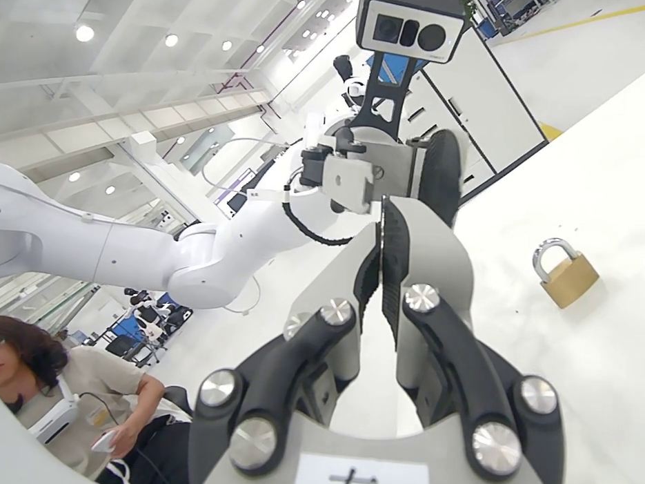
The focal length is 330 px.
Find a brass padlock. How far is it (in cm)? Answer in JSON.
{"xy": [574, 275], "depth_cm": 28.0}
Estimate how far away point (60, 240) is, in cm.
40.9
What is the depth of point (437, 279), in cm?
10.1
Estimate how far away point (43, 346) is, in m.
0.96
